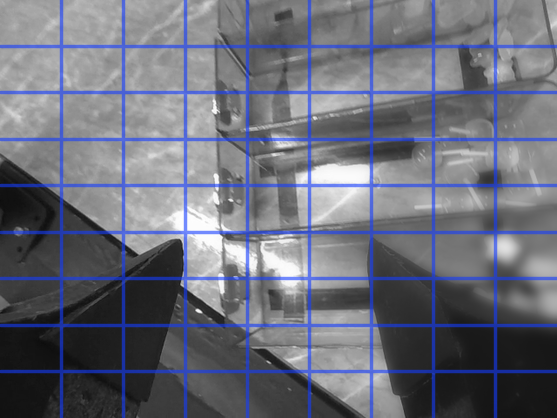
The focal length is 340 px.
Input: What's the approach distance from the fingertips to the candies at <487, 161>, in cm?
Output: Approx. 10.7 cm.
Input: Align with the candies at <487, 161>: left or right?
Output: Right.
